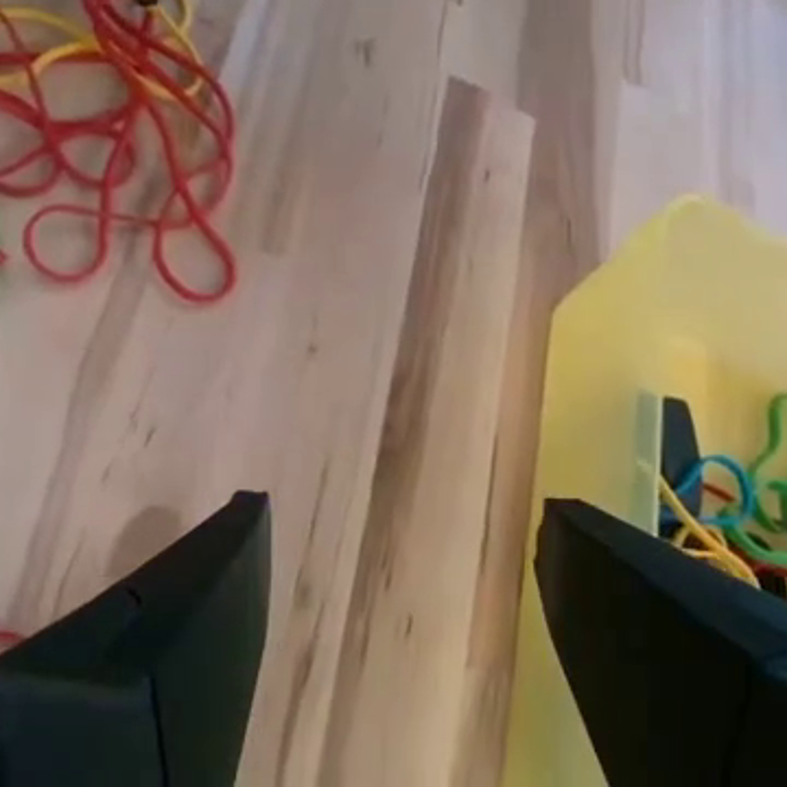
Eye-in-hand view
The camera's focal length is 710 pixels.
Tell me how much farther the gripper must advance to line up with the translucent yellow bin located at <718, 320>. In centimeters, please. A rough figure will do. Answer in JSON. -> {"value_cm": 19}
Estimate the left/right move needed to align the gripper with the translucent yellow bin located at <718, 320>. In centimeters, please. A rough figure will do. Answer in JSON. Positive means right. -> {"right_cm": 14}
